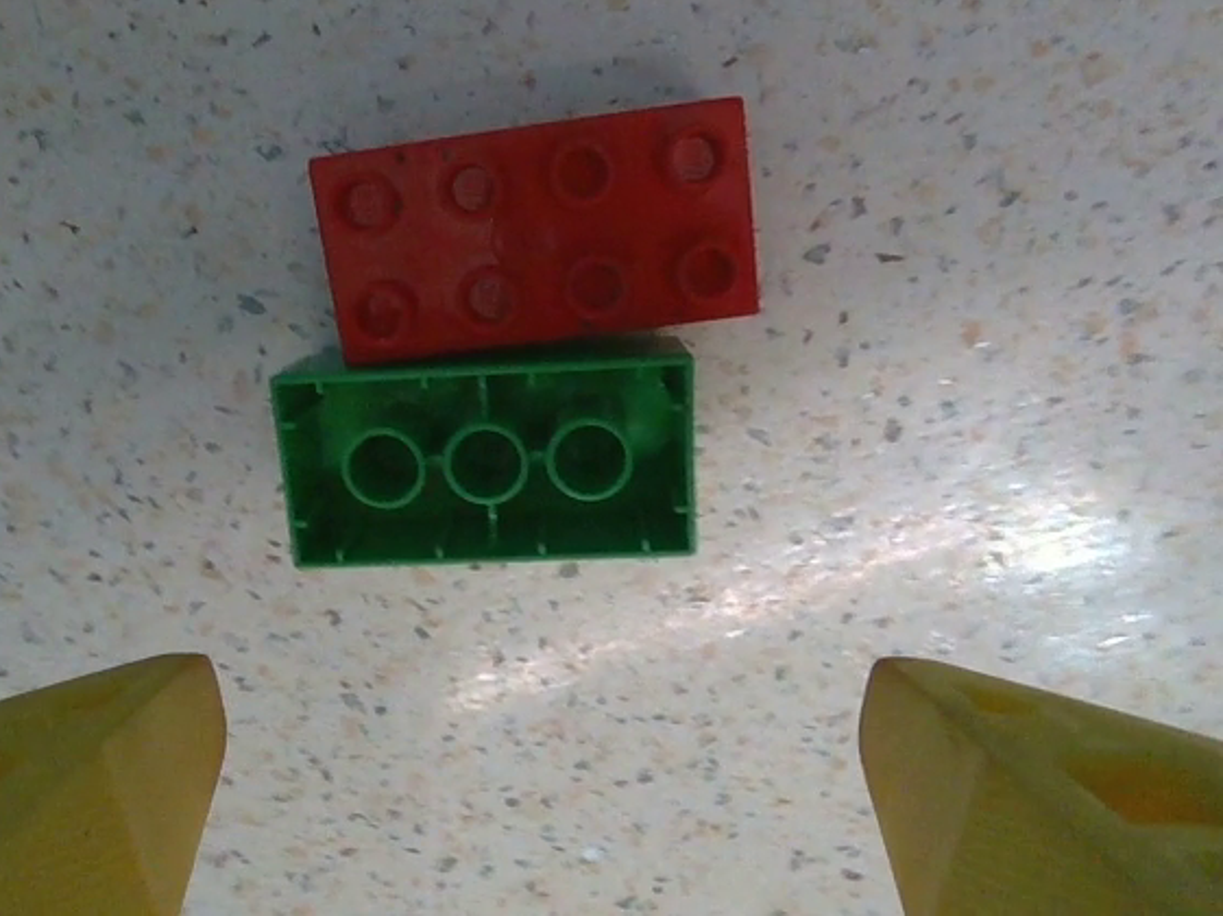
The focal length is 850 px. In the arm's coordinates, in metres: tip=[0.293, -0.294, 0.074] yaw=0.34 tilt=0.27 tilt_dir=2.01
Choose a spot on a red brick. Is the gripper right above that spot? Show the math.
Red brick: pixel (537, 230)
Going straight down, the gripper lands at: (545, 556)
Offset right in the image ≈ -0.001 m
Offset up in the image ≈ 0.050 m
Image right, in the arm's axes = (cos(yaw), sin(yaw)) = (cos(0.34), sin(0.34)) = (0.943, 0.333)
Image up, in the arm's axes = (-sin(yaw), cos(yaw)) = (-0.333, 0.943)
Move = offset right × image right + offset up × image up = -0.001 × (0.943, 0.333) + 0.050 × (-0.333, 0.943) = (-0.018, 0.047) m
Goal = tip + move = (0.293, -0.294) + (-0.018, 0.047) = (0.275, -0.247) m
Distance to move = √((-0.018)² + 0.047²) = 0.050 m
Lined up (within 0.02 m)? 0.050 ≥ 0.02, so no
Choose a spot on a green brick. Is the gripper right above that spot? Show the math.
Green brick: pixel (485, 461)
Going straight down, the gripper lands at: (545, 556)
Offset right in the image ≈ -0.010 m
Offset up in the image ≈ 0.014 m
Image right, in the arm's axes = (cos(yaw), sin(yaw)) = (cos(0.34), sin(0.34)) = (0.943, 0.333)
Image up, in the arm's axes = (-sin(yaw), cos(yaw)) = (-0.333, 0.943)
Move = offset right × image right + offset up × image up = -0.010 × (0.943, 0.333) + 0.014 × (-0.333, 0.943) = (-0.014, 0.010) m
Goal = tip + move = (0.293, -0.294) + (-0.014, 0.010) = (0.279, -0.284) m
Distance to move = √((-0.014)² + 0.010²) = 0.017 m
Lined up (within 0.02 m)? 0.017 < 0.02, so yes
